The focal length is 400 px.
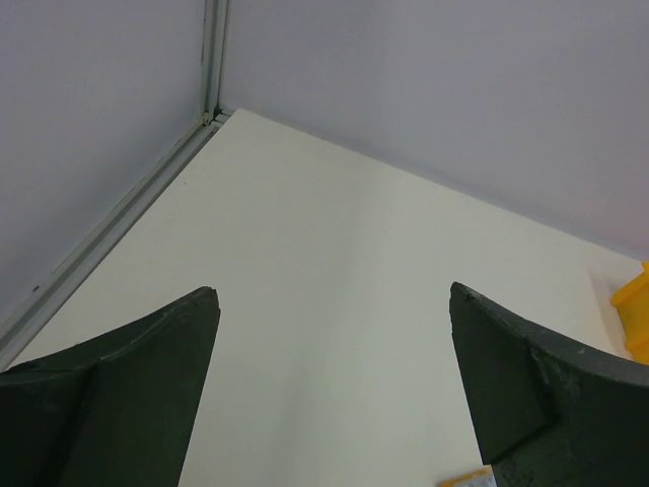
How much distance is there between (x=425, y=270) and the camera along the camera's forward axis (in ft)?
1.890

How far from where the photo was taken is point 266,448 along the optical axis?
1.164ft

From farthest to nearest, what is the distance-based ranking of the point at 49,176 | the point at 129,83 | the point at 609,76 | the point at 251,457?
the point at 609,76
the point at 129,83
the point at 49,176
the point at 251,457

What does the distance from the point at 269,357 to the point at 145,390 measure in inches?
13.20

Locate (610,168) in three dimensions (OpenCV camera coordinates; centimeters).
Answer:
(50.4, -13.5, 70.2)

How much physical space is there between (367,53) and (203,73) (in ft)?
0.946

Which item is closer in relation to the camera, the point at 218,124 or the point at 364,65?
the point at 364,65

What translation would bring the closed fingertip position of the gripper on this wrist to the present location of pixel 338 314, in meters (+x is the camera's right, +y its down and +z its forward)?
(0.009, 0.065, 0.330)

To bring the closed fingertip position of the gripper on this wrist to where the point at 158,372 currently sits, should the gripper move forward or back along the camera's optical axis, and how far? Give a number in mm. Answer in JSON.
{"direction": "back", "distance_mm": 50}

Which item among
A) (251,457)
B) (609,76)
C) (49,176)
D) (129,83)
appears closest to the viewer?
(251,457)

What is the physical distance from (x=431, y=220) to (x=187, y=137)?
43.5 cm

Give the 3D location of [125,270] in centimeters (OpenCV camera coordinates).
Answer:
(-22.8, 2.9, 43.9)

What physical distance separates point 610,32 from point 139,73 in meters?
0.664

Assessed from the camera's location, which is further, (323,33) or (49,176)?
(323,33)

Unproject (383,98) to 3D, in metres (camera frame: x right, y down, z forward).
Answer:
(0.095, -0.255, 0.695)

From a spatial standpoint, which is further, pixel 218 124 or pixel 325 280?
pixel 218 124

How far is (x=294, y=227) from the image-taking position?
56.0 cm

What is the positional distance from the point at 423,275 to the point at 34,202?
476 millimetres

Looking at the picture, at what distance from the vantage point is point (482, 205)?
0.747 meters

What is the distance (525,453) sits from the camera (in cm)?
8.9

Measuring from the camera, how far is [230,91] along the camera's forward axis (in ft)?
2.420

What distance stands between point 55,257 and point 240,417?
0.919 feet

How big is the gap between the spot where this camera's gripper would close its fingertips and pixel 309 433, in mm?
277

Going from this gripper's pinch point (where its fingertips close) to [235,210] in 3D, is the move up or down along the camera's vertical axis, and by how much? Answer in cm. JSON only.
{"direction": "up", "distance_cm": 6.6}

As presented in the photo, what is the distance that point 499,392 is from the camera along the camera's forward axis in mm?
103

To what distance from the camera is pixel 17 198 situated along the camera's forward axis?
37.9cm

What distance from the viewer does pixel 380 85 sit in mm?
681
